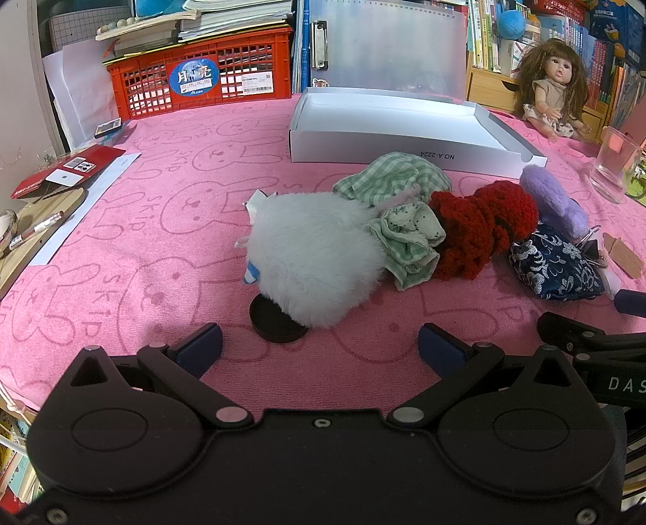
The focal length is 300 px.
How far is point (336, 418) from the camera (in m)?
0.061
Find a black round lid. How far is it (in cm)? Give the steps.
Location: (275, 323)
Opposite edges: (249, 305), (295, 340)
Apparent span = sqrt((295 - 249)^2 + (340 - 305)^2) = 58 px
Actual span: about 3.2 cm
Distance = focal length * actual span / apparent span = 300 * 3.2 / 58 = 16.6 cm
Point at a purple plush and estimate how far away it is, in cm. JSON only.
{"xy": [553, 198], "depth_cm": 17.8}
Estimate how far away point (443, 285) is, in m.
0.179
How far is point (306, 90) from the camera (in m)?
0.429
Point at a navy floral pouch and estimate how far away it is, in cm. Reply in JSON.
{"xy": [557, 267], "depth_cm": 14.8}
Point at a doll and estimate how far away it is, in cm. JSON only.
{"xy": [553, 89], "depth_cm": 43.0}
